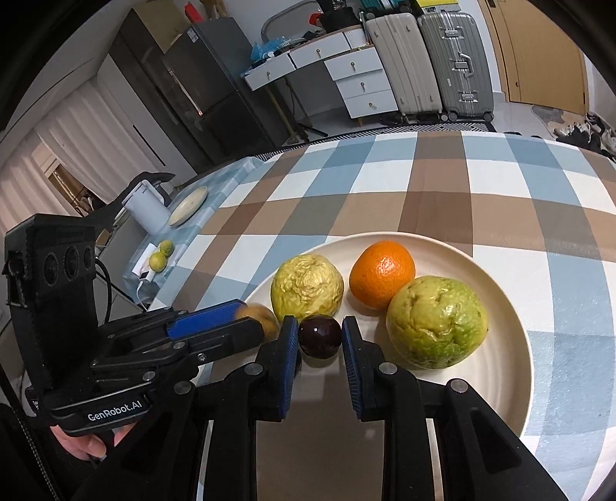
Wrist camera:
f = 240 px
What distance separates the spot at pixel 481,315 from the camera? Answer: 8.7 cm
What distance separates the spot at pixel 123,333 from the camera? Answer: 12.0 cm
What distance separates the spot at pixel 353,167 from the camera? Answer: 28.5 cm
What distance separates the spot at pixel 156,170 from the camera? Answer: 259.3 cm
What distance separates the spot at pixel 318,102 from the camera? Answer: 176.3 cm
